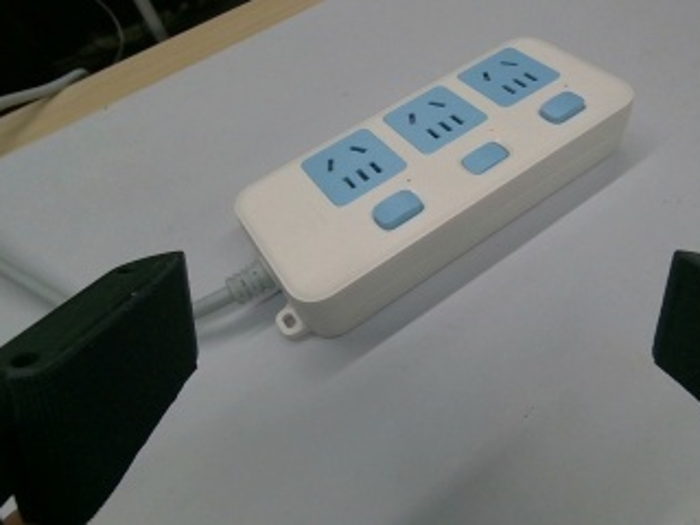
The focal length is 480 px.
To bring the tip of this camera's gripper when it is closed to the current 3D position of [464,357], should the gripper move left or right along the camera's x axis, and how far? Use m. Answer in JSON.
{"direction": "right", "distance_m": 0.022}

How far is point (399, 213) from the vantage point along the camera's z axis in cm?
17.2

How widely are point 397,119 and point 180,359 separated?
151mm

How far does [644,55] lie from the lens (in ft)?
0.783

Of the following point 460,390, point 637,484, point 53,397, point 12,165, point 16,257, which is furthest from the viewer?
point 12,165

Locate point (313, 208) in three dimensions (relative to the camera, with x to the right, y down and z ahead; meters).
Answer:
(-0.014, -0.021, 0.187)

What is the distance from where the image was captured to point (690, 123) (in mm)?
206

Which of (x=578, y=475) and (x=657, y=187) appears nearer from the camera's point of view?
(x=578, y=475)

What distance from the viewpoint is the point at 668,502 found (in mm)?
128

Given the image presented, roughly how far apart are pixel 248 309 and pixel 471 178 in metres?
0.105

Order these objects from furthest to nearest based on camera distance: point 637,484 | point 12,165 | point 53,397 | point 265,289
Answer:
point 12,165
point 265,289
point 637,484
point 53,397

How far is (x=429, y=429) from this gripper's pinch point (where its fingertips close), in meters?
0.065

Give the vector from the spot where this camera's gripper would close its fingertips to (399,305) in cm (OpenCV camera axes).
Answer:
(0.0, 0.9, 7.3)

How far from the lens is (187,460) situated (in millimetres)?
169

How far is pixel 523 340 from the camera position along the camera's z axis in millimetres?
166

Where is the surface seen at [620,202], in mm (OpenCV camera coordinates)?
(114, -25, 190)

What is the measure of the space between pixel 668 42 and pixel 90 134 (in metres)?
0.336

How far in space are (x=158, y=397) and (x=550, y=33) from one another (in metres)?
0.284

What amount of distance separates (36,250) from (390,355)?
191 millimetres

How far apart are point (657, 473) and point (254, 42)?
0.328 meters

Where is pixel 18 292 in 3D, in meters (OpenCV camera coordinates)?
(-0.154, 0.014, 0.235)

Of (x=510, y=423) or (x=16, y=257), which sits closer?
(x=510, y=423)

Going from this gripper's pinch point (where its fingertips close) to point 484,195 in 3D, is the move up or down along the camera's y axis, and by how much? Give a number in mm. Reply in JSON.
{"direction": "up", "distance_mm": 32}

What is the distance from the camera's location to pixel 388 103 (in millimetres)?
260

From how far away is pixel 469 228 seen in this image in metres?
0.180

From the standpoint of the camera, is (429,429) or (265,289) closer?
(429,429)

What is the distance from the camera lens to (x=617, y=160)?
203 millimetres
